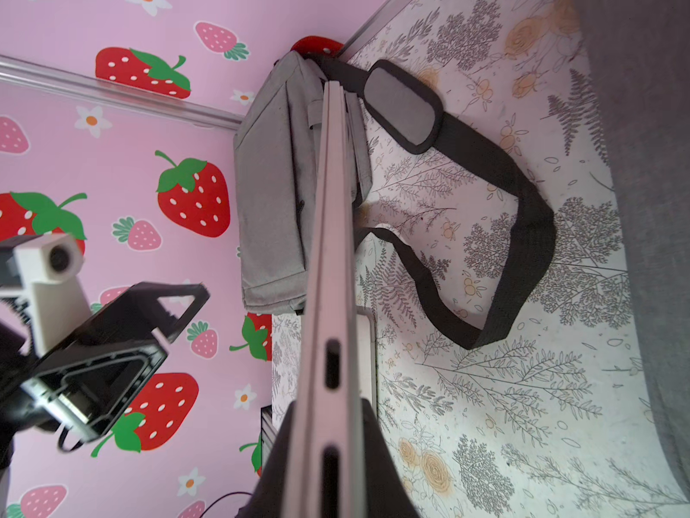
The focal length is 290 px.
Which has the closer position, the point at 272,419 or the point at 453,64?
the point at 453,64

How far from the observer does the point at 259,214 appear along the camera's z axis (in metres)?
0.562

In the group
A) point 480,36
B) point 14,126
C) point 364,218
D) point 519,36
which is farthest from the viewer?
point 14,126

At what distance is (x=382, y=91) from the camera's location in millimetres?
387

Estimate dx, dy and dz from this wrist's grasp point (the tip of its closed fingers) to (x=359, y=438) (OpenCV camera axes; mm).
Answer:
(9, -13, -32)

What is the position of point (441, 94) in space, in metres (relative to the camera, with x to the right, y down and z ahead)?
(0.105, -0.169, 0.325)

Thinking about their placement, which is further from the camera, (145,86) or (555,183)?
(145,86)

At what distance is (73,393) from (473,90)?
417 mm

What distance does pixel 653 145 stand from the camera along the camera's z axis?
17.4 cm

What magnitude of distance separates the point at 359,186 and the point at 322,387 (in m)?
0.385

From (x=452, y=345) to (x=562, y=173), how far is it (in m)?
0.176

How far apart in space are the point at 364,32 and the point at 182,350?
2.383 ft

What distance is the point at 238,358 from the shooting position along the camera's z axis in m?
0.769

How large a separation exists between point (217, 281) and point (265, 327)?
0.595 feet

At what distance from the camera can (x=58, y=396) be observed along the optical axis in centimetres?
19.2

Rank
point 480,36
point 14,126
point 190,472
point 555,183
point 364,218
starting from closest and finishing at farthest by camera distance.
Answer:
point 555,183, point 480,36, point 364,218, point 14,126, point 190,472

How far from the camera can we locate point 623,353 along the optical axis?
0.212 metres

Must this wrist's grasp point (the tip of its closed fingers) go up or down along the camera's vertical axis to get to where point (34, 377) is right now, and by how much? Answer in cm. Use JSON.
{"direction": "down", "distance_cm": 2.9}

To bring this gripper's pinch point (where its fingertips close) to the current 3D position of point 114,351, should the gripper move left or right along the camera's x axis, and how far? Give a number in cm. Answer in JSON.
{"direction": "left", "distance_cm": 15.9}

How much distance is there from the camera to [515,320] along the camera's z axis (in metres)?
0.266

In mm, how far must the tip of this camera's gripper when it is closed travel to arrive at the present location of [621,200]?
211

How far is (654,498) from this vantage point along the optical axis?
7.99 inches

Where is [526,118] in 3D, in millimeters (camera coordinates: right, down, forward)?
(154, -112, 257)

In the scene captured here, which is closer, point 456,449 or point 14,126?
point 456,449

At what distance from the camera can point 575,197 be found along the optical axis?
231 mm

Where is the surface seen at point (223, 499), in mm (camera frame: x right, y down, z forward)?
(-322, 589, 752)

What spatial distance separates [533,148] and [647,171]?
89mm
